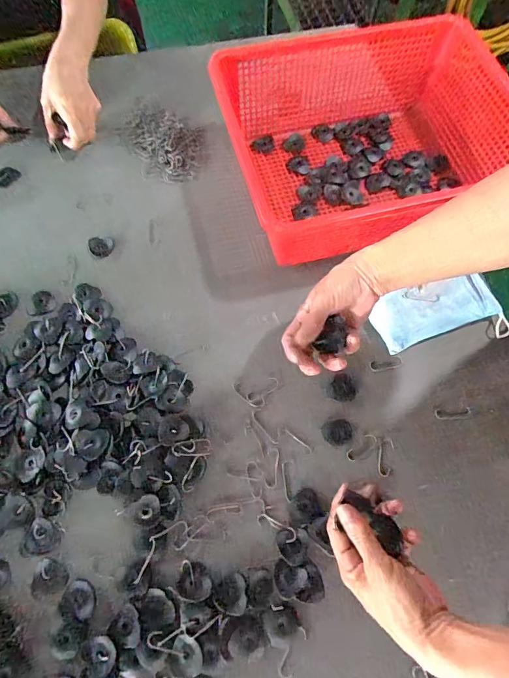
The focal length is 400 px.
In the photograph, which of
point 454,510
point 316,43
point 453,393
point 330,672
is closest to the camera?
point 330,672

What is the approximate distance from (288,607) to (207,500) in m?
0.132

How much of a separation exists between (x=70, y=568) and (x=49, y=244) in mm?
419

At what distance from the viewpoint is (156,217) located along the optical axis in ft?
1.880

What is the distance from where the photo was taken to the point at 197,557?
42.0 centimetres

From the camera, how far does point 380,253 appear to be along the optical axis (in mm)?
394

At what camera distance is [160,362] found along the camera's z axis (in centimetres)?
49.5

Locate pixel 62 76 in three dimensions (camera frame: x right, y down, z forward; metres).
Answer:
(-0.285, -0.391, 0.591)

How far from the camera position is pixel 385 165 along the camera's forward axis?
0.629m

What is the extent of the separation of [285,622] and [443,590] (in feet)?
0.564

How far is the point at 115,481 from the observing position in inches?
17.23

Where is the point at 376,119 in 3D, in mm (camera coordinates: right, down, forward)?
(207, -374, 675)

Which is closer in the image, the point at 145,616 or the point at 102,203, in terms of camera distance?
the point at 145,616

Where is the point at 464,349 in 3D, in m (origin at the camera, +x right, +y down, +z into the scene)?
(0.277, 0.013, 0.524)

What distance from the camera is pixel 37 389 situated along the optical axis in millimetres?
478

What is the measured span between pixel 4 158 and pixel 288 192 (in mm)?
452

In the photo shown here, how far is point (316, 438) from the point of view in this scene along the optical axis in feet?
1.542

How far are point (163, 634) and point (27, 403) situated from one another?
29.1 centimetres

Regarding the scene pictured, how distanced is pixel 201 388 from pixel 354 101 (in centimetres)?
53.0

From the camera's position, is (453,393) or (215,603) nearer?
(215,603)

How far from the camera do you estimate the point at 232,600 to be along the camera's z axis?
40.1 centimetres

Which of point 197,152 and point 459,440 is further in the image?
point 197,152

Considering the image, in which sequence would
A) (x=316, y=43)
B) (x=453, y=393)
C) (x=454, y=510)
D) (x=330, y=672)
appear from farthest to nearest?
1. (x=316, y=43)
2. (x=453, y=393)
3. (x=454, y=510)
4. (x=330, y=672)
